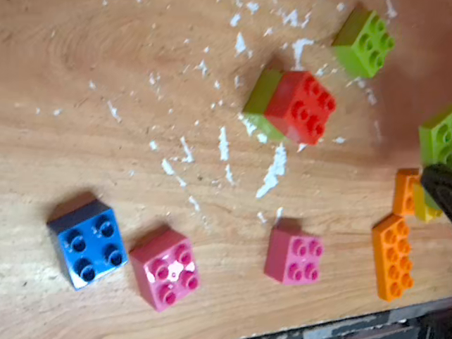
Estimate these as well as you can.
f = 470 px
**How broad is the blue brick located at (91, 247) in cm? Answer in JSON.**
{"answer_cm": 3.2}

**Edge to edge, how wide is the pink brick located at (165, 261) in cm? Answer in JSON.**
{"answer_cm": 3.5}

**i need the depth for the pink brick located at (165, 261)
Measure in cm. Answer in JSON.**
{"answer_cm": 26.8}

